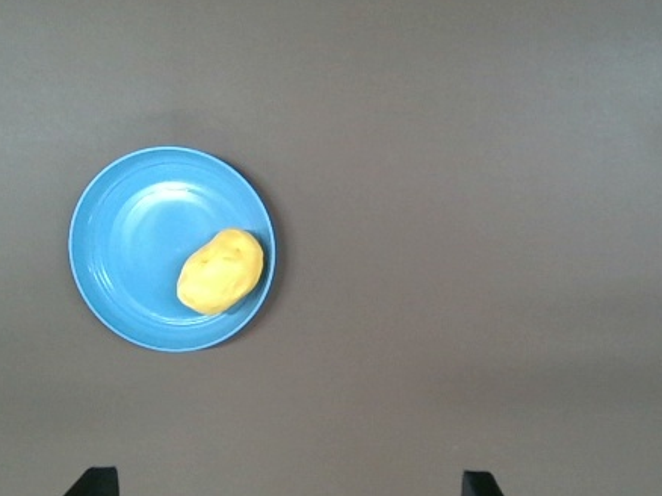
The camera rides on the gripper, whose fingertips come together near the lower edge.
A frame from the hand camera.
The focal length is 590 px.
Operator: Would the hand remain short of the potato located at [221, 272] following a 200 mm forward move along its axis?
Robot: yes
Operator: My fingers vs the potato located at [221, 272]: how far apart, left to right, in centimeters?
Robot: left 9.0
